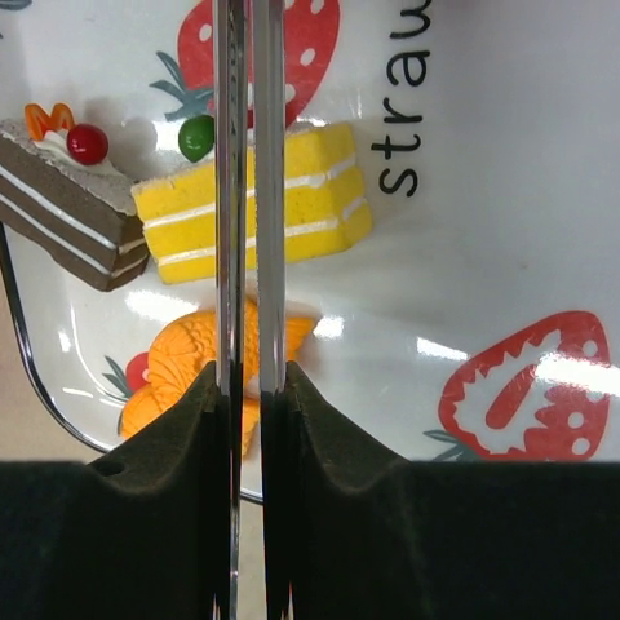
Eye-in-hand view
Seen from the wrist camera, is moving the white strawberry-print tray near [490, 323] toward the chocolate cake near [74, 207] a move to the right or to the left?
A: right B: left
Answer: B
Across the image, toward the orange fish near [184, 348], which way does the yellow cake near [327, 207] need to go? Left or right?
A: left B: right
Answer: A
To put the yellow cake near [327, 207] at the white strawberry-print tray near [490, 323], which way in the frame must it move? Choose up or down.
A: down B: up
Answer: A
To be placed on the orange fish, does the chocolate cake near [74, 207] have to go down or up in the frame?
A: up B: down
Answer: B
